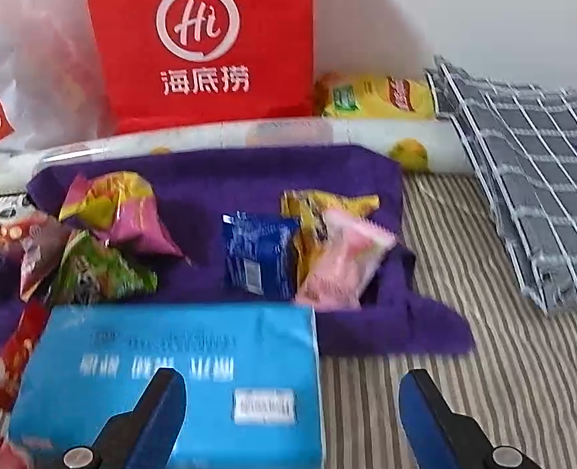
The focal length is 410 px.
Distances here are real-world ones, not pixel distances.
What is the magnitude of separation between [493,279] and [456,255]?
0.122 feet

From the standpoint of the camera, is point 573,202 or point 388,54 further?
point 388,54

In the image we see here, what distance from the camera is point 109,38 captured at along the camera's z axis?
1.218 ft

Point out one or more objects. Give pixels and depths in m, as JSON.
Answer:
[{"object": "checked grey cushion", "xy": [566, 187], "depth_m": 0.335}, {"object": "blue tissue pack", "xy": [232, 441], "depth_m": 0.155}, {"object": "purple cloth", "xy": [205, 201], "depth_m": 0.379}, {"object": "yellow packet", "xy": [319, 207], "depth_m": 0.290}, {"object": "pale pink packet", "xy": [342, 261], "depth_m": 0.256}, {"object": "blue packet", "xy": [255, 251], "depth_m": 0.266}]

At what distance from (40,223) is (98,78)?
0.257m

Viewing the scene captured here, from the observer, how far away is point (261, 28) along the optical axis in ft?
1.197

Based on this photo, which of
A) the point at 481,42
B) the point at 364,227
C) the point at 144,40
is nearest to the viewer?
the point at 364,227

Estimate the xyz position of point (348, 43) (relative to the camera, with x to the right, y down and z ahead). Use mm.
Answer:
(74, -245, 481)

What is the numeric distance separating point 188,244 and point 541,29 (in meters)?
0.531

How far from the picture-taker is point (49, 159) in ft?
1.291

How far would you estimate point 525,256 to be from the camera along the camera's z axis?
29.3cm

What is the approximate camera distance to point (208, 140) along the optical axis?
39.4 centimetres

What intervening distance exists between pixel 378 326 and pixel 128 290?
0.174m

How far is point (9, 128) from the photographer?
389 mm

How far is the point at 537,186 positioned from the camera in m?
0.325

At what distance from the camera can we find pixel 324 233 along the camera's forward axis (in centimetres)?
28.4

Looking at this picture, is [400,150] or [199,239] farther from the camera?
[400,150]

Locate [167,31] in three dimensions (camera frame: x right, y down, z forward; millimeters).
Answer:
(-122, -208, 370)
